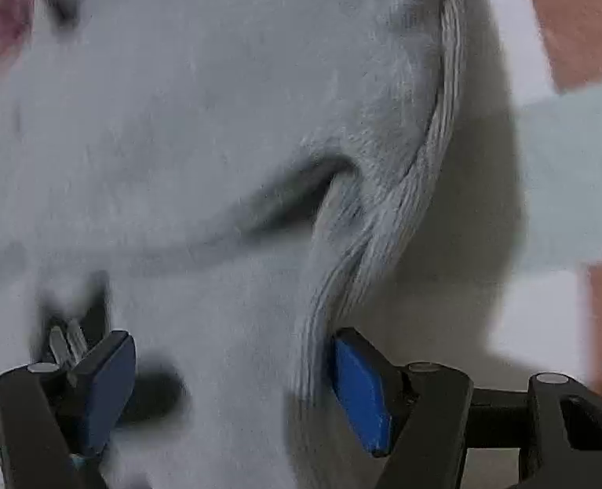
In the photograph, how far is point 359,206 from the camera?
14.8 cm

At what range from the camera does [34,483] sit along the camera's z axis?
0.06m

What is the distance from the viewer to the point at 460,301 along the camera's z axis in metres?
0.19

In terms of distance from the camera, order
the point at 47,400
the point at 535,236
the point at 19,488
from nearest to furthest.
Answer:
the point at 19,488, the point at 47,400, the point at 535,236

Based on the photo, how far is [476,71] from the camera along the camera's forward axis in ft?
0.67

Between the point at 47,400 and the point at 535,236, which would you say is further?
the point at 535,236

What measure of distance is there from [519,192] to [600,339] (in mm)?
56

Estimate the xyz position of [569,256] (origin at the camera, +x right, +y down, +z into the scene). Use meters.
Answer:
(0.086, 0.005, 0.173)

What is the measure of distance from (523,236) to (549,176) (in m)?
0.02

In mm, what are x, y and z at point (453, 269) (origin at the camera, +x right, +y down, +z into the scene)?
(52, 9, 194)

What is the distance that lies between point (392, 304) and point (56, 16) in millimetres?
338

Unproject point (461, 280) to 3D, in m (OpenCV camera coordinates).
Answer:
(0.054, 0.012, 0.192)

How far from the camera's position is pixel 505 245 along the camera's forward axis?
18.7 centimetres

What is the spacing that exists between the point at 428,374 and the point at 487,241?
0.10 meters

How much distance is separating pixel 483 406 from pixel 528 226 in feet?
0.34

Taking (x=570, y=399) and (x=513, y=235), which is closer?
(x=570, y=399)

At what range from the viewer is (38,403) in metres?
0.08

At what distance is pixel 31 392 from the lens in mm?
83

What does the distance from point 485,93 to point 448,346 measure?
0.297ft

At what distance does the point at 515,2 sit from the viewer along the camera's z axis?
20.0 cm

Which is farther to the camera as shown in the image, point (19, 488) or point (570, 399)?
point (570, 399)

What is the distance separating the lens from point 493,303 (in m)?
0.18

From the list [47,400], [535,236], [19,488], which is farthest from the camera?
[535,236]
